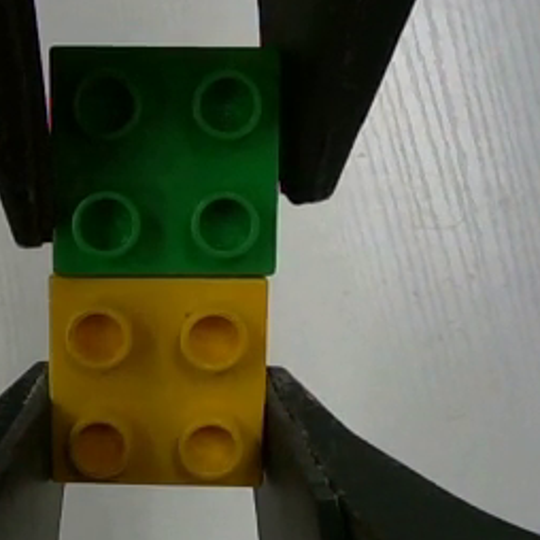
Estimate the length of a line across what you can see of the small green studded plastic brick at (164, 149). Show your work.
Physical size: about 3.1 cm
Edge pixels: (164, 49), (164, 275)
Size in pixels = 275 - 49 = 226 px
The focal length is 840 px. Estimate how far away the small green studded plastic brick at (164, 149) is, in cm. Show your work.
Distance = focal length * physical size / size in pixels = 840 * 3.1 / 226 = 11.5 cm
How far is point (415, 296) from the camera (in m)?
0.298
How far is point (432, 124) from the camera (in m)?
0.306
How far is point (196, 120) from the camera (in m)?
0.114
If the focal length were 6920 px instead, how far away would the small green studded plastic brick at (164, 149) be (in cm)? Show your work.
Distance = focal length * physical size / size in pixels = 6920 * 3.1 / 226 = 94.9 cm
